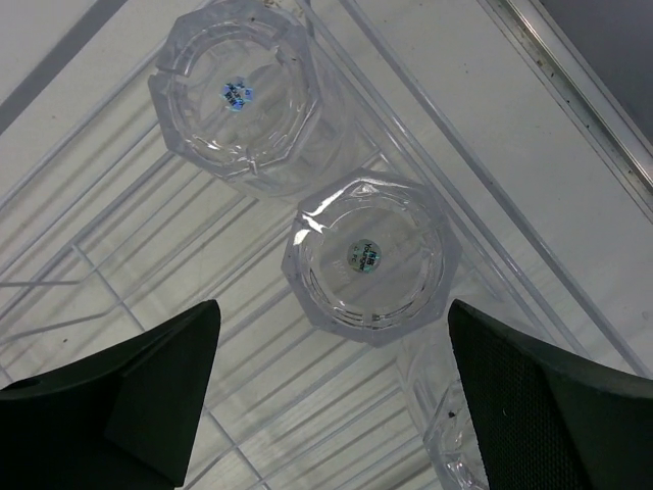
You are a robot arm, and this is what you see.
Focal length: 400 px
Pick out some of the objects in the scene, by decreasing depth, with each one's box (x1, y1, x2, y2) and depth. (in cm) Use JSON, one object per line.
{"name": "white wire dish rack", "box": [0, 0, 653, 490], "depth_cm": 28.1}
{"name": "clear octagonal glass", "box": [283, 169, 460, 346], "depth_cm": 15.1}
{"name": "clear octagonal glass", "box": [149, 0, 356, 199], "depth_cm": 15.0}

